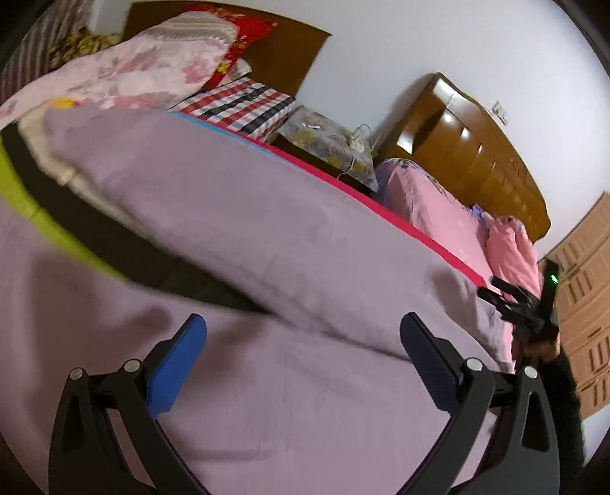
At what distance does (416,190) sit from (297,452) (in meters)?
1.02

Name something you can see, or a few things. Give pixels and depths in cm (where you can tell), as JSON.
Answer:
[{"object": "mauve pants", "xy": [237, 213], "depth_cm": 21.8}, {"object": "pale ribbed waistband", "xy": [42, 152]}]

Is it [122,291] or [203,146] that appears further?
[203,146]

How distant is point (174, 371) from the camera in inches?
2.87

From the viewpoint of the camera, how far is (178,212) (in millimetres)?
187

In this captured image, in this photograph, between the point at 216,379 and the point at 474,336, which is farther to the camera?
the point at 474,336

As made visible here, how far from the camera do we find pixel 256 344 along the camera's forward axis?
15.6 cm

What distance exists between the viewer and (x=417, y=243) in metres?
0.36

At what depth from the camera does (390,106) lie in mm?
1149

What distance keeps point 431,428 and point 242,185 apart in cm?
33.7

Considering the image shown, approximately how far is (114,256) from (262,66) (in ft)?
4.56

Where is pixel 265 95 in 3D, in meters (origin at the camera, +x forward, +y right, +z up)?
(1.024, -0.197, 0.807)

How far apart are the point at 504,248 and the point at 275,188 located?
46.62 inches

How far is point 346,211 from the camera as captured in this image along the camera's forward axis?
0.31 metres

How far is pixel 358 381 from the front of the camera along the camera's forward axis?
0.562ft

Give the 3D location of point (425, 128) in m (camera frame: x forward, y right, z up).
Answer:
(1.090, 0.698, 0.701)

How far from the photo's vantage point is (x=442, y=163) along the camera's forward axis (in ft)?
3.80

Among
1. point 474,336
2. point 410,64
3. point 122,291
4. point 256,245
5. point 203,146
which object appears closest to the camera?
point 122,291
